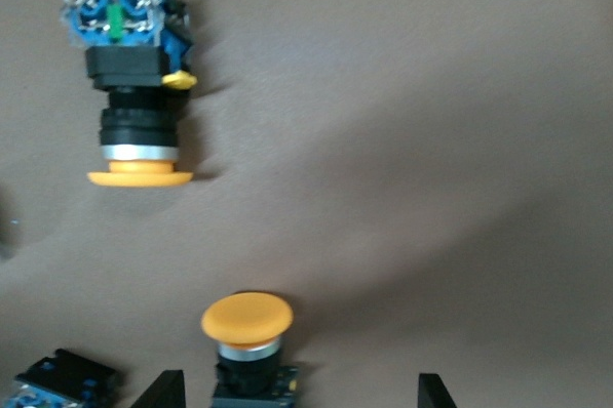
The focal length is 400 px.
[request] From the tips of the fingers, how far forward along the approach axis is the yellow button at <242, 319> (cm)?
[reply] 1.3cm.
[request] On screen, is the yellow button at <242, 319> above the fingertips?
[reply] Yes.
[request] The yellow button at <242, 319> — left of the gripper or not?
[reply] Yes.
